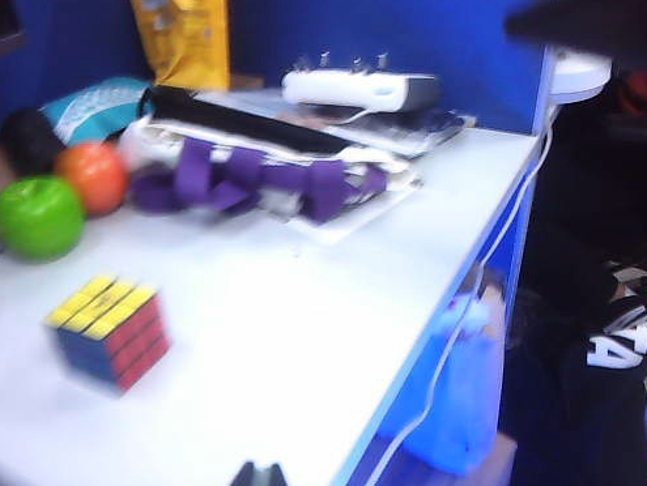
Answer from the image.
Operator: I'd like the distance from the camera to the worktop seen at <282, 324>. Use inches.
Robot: 19.3
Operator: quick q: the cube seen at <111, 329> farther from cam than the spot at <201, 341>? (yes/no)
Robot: no
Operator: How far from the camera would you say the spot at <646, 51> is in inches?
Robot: 9.6
